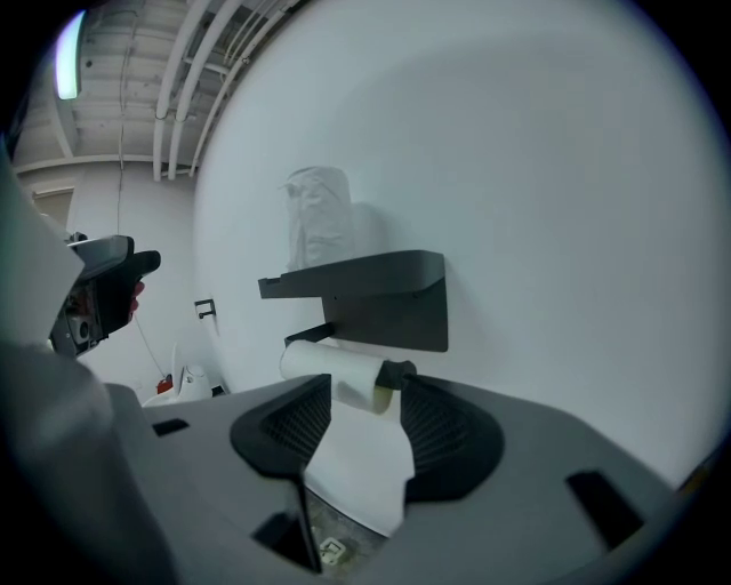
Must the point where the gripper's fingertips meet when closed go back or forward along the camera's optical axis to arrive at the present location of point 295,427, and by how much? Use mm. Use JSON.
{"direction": "back", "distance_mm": 45}

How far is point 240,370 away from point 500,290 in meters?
0.95

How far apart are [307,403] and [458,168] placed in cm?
20.5

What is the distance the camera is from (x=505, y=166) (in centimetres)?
10.4

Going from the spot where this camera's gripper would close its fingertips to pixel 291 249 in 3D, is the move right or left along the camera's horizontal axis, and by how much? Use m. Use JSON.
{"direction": "left", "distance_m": 0.057}

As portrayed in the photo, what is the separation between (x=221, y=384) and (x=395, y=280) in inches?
98.17

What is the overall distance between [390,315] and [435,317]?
50 millimetres

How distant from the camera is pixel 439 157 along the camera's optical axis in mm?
133

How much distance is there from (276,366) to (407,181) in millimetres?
455

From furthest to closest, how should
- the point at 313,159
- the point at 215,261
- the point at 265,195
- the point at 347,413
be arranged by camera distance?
the point at 215,261
the point at 265,195
the point at 347,413
the point at 313,159

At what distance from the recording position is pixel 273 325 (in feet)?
1.13

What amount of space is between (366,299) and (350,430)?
0.25 meters

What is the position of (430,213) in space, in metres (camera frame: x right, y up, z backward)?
(0.060, 0.069, -0.148)

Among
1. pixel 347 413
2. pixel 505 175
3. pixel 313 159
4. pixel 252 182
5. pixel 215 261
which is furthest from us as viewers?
pixel 215 261

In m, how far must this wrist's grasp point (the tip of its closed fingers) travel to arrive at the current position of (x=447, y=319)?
0.10

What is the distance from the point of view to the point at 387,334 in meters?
0.19

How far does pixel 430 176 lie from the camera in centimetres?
14.2

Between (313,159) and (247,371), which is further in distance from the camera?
(247,371)

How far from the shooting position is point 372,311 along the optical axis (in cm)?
19.7

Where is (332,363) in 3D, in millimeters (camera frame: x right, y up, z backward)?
(-25, -58, -122)

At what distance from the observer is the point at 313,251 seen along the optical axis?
13.5 centimetres

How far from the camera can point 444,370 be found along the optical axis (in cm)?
16.0

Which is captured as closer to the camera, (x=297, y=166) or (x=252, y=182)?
(x=297, y=166)

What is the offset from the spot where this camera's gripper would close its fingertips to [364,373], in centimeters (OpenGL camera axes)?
(0.6, -0.5, -0.3)

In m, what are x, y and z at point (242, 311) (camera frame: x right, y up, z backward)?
(-0.381, -0.075, -0.461)

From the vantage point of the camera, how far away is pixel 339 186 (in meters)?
0.14
